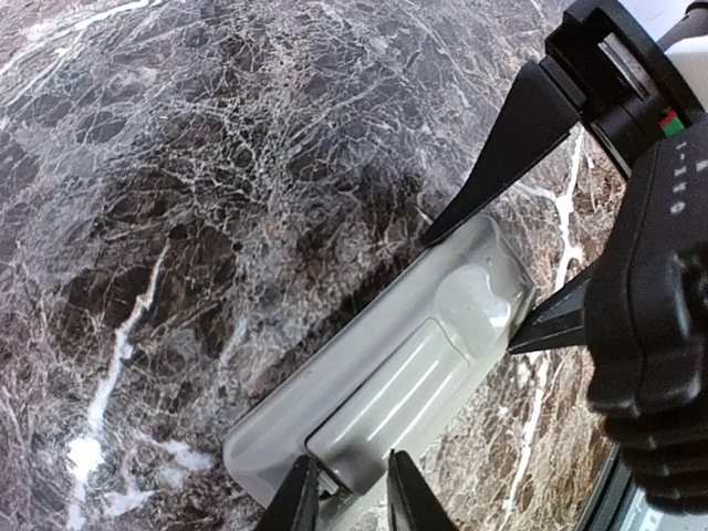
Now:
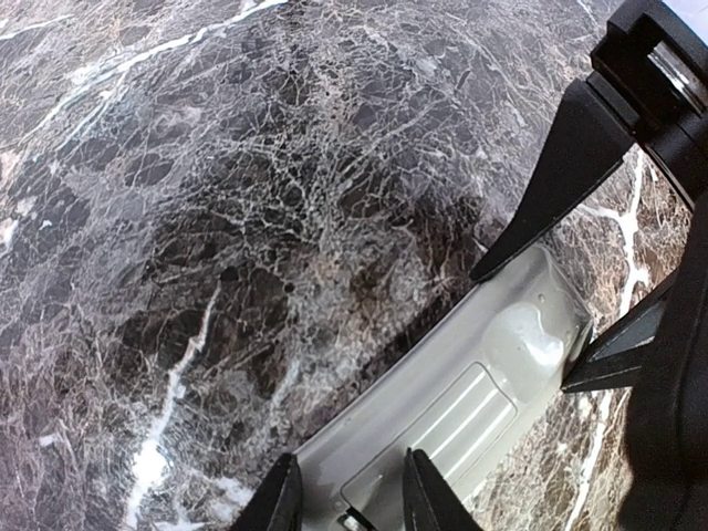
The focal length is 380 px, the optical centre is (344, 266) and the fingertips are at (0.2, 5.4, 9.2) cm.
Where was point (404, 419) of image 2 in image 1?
[363, 372]
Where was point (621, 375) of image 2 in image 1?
[565, 334]
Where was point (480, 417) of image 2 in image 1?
[436, 371]
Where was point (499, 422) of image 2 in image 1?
[452, 376]
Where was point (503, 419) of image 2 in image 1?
[456, 374]
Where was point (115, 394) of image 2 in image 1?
[60, 356]
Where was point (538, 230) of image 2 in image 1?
[487, 196]
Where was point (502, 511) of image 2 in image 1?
[449, 472]
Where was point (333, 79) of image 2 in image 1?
[288, 49]
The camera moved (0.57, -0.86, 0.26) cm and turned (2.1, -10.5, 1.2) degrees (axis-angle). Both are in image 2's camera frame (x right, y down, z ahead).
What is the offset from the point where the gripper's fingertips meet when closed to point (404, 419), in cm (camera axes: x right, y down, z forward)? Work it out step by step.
In image 1: (363, 372)
Lens distortion: too large to triangulate
Depth: about 10.1 cm
Right of the camera: about 1.7 cm
Down from the camera: about 4.3 cm
From the fingertips = (right, down, depth) - fingertips = (1.7, 4.3, 10.1) - (0.2, 5.4, 9.2) = (1.5, -1.1, 0.9) cm
Would closing now pinch that exact spot? maybe
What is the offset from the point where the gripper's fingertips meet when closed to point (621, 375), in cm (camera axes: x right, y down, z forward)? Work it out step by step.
In image 1: (565, 334)
Lens distortion: too large to triangulate
Depth: about 9.4 cm
Right of the camera: about 8.7 cm
Down from the camera: about 3.4 cm
From the fingertips = (right, down, depth) - fingertips = (8.7, 3.4, 9.4) - (0.2, 5.4, 9.2) = (8.5, -2.0, 0.2) cm
Would closing now pinch that exact spot? no
